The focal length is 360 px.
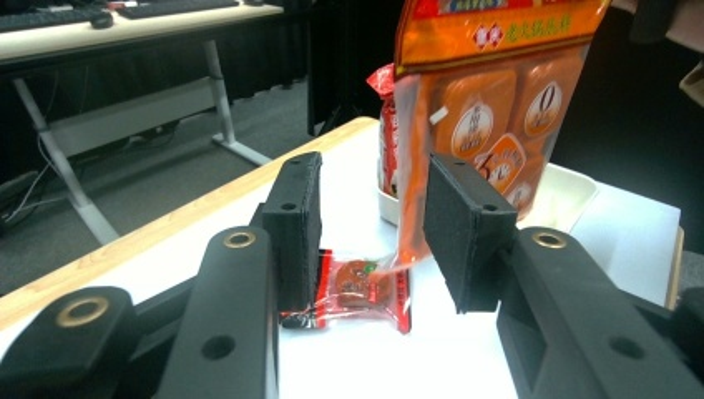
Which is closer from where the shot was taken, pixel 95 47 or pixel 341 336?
pixel 341 336

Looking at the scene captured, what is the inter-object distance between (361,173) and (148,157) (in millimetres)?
1785

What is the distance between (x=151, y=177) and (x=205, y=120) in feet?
2.203

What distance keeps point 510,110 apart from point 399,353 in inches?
9.27

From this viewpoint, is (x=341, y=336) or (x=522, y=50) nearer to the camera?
(x=522, y=50)

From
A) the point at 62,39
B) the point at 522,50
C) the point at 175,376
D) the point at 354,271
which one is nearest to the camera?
the point at 175,376

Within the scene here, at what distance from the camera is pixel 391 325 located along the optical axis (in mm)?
364

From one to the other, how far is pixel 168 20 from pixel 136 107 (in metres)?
0.595

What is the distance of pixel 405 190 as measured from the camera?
0.236 metres

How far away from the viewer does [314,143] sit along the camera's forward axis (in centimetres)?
71.0

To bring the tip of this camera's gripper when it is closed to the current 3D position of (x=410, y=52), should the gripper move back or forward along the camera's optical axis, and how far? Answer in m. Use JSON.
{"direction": "forward", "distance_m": 0.088}

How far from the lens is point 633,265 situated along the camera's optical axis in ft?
1.420

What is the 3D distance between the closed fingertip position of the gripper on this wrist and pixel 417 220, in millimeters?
136

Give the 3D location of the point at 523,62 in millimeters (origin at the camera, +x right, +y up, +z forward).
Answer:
(110, 88, 230)

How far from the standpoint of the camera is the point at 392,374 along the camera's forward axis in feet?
1.058

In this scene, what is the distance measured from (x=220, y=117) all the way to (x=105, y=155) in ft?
2.226

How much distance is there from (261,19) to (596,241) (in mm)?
1286

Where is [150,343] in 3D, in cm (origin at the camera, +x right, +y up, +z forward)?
(-3.5, -2.5, 6.2)

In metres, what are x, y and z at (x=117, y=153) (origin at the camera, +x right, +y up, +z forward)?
(-1.309, 0.256, 1.994)

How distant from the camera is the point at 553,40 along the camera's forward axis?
0.762 feet

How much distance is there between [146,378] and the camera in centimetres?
6.1

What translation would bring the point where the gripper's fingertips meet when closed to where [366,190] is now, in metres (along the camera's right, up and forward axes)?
(0.017, 0.010, 0.450)

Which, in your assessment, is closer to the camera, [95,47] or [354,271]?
[354,271]

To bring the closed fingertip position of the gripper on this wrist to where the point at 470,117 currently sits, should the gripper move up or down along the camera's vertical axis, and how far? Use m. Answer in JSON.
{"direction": "up", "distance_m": 0.048}

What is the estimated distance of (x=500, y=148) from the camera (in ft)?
0.847

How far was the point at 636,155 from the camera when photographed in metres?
0.865

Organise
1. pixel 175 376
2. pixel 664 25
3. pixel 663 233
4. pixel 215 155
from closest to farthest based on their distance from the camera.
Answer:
1. pixel 175 376
2. pixel 664 25
3. pixel 663 233
4. pixel 215 155
